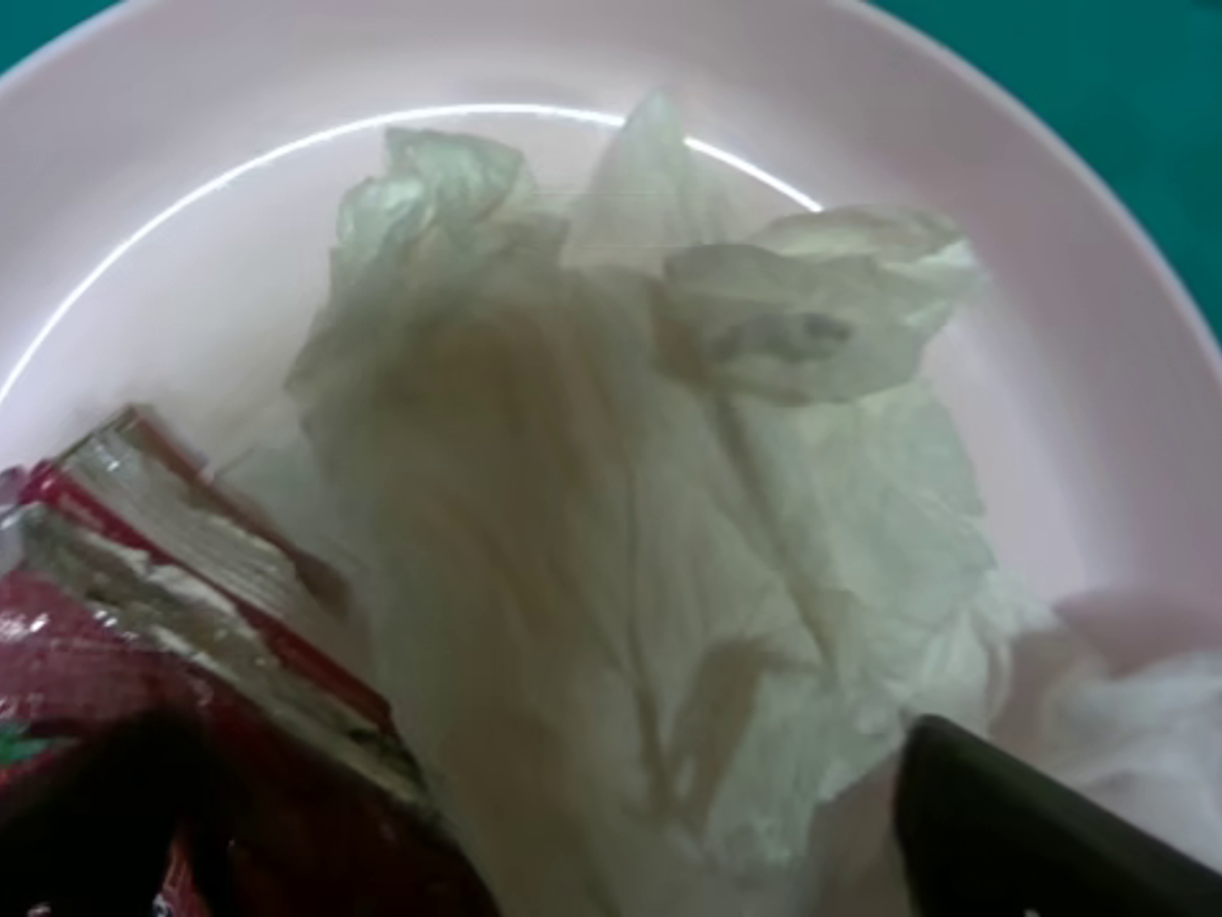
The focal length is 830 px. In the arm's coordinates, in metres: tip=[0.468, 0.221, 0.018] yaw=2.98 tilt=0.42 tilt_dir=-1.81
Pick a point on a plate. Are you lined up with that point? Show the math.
Plate: at (72, 268)
Going straight down, the gripper lands at: (529, 744)
Offset right in the picture ≈ -0.057 m
Offset up in the picture ≈ 0.058 m
Picture right, in the arm's axes = (cos(yaw), sin(yaw)) = (cos(2.98), sin(2.98)) = (-0.987, 0.161)
Picture up, in the arm's axes = (-sin(yaw), cos(yaw)) = (-0.161, -0.987)
Move = offset right × picture right + offset up × picture up = -0.057 × (-0.987, 0.161) + 0.058 × (-0.161, -0.987) = (0.047, -0.066) m
Target = tip + move = (0.468, 0.221) + (0.047, -0.066) = (0.515, 0.155) m
Length of the move = √(0.047² + (-0.066)²) = 0.081 m
Lined up (within 0.02 m)? 0.081 ≥ 0.02, so no
